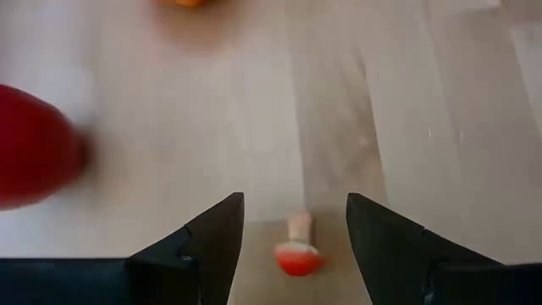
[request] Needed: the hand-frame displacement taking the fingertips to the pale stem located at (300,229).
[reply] 0.006 metres right, then 0.041 metres down, then 0.041 metres forward
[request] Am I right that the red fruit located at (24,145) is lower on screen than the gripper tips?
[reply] no
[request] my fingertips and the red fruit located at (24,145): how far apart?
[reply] 0.144 metres
